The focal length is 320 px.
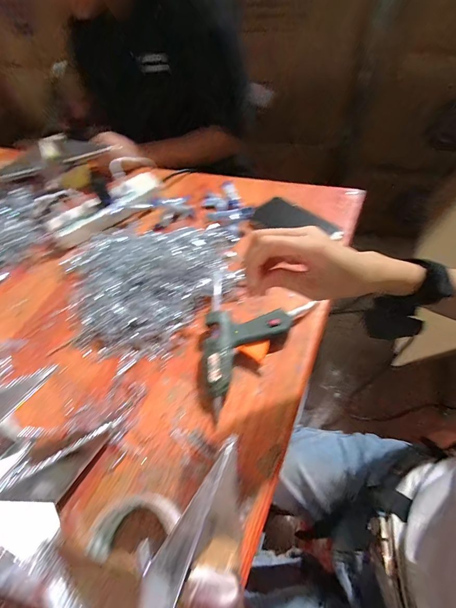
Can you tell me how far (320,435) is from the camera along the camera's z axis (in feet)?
1.632

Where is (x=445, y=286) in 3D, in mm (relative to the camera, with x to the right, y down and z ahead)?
(221, -18, 319)

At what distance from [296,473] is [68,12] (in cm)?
100.0

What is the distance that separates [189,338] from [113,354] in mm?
109

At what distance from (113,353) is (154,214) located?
0.294 metres

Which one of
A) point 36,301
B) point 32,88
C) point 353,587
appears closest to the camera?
point 353,587

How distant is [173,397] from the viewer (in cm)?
39.4

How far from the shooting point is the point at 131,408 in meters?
0.389

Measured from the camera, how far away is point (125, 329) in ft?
1.471

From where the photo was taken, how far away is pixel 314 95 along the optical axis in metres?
0.484

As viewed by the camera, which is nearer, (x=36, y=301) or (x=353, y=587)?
(x=353, y=587)

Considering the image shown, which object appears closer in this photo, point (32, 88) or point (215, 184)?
point (215, 184)

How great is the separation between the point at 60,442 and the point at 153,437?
11.0cm

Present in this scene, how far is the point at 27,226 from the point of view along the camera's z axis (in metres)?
0.623

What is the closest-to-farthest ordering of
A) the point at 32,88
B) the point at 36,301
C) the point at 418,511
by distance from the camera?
the point at 418,511 < the point at 36,301 < the point at 32,88

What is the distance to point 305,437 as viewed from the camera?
485mm

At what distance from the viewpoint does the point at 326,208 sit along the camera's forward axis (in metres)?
0.607

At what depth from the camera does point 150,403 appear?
0.392 metres

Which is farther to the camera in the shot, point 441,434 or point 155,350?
point 441,434

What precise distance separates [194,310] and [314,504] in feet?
1.084

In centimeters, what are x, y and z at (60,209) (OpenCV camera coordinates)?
(-32.2, -18.3, 60.6)

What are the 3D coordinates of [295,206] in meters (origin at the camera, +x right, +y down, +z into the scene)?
(0.122, -0.175, 0.566)

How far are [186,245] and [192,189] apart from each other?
0.276 metres
